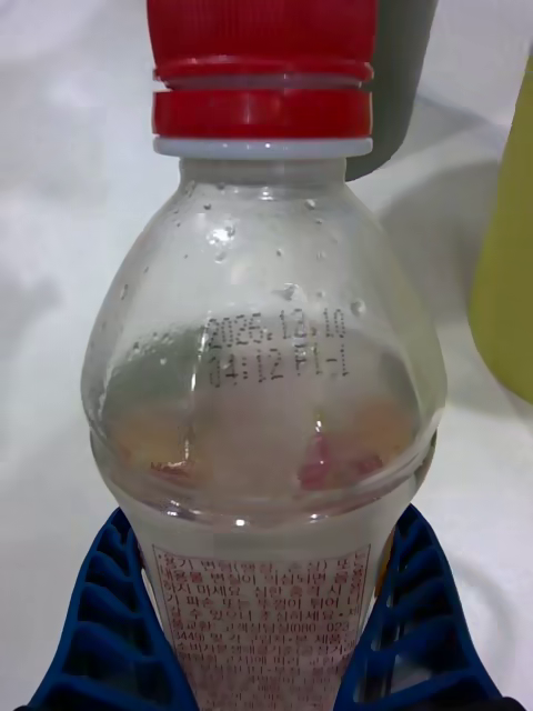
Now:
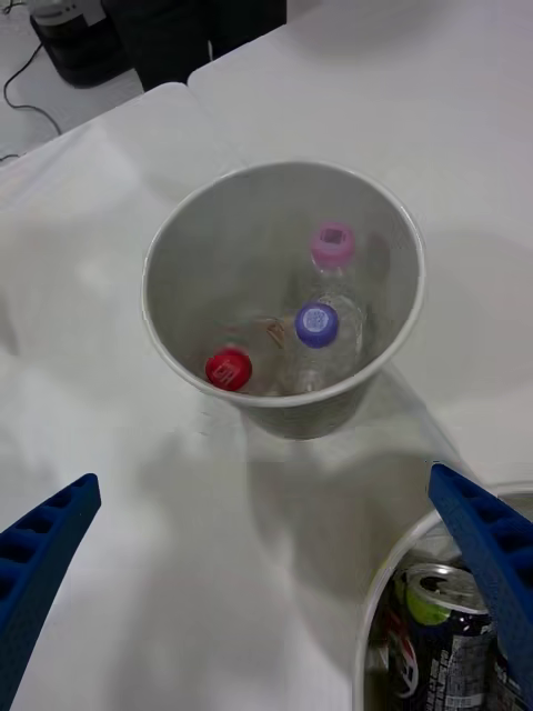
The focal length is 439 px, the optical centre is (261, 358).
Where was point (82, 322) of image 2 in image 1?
[65, 143]
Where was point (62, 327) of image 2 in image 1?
[43, 153]
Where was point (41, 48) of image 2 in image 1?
out of view
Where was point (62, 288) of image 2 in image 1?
[37, 119]
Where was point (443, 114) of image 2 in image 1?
out of view
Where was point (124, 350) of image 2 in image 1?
[117, 155]
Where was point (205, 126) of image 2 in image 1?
out of view
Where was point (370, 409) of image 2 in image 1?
[416, 137]
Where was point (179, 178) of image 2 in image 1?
out of view
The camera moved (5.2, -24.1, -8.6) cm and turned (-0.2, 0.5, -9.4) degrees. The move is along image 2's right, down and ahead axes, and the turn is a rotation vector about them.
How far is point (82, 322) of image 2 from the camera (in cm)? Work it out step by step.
In image 1: (65, 143)
Lens distortion: small
With the camera's turn undone = (65, 143) rotated by (0.2, -0.5, 9.4) degrees = (98, 111)
Disparity in y = 111 − 322 = -211 px
Pixels from centre = 111 − 358 = -247 px
Depth = (focal length × move down − pixels from centre × move ahead) ÷ disparity = (439 × (-24.1) − (-247) × (-8.6)) ÷ (-211) = (-10579.9 − 2124.2) ÷ (-211) = -12704.1 ÷ (-211) = 60.2 cm
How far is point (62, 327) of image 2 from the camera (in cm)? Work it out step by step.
In image 1: (43, 153)
Lens distortion: small
With the camera's turn undone = (43, 153) rotated by (0.2, -0.5, 9.4) degrees = (75, 117)
Disparity in y = 117 − 327 = -210 px
Pixels from centre = 117 − 358 = -241 px
Depth = (focal length × move down − pixels from centre × move ahead) ÷ disparity = (439 × (-24.1) − (-241) × (-8.6)) ÷ (-210) = (-10579.9 − 2072.6) ÷ (-210) = -12652.5 ÷ (-210) = 60.2 cm
